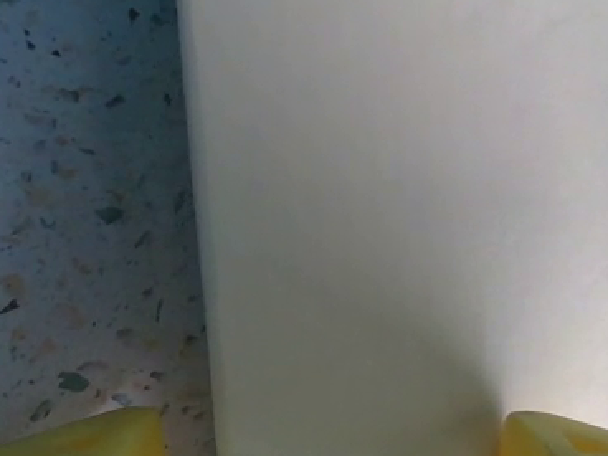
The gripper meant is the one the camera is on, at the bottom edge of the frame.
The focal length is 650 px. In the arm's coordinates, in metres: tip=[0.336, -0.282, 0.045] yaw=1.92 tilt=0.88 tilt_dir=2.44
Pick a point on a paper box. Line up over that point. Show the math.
Paper box: pixel (519, 111)
Where the gripper would land: (332, 441)
Gap right in the picture ≈ 0.013 m
Gap up in the picture ≈ 0.047 m
Picture right, in the arm's axes = (cos(yaw), sin(yaw)) = (cos(1.92), sin(1.92)) = (-0.342, 0.940)
Picture up, in the arm's axes = (-sin(yaw), cos(yaw)) = (-0.940, -0.342)
Move = gap right × picture right + gap up × picture up = 0.013 × (-0.342, 0.940) + 0.047 × (-0.940, -0.342) = (-0.049, -0.004) m
Goal = tip + move = (0.336, -0.282) + (-0.049, -0.004) = (0.287, -0.286) m
Length of the move = √((-0.049)² + (-0.004)²) = 0.049 m
Lined up already (within 0.02 m)? 0.049 ≥ 0.02, so no
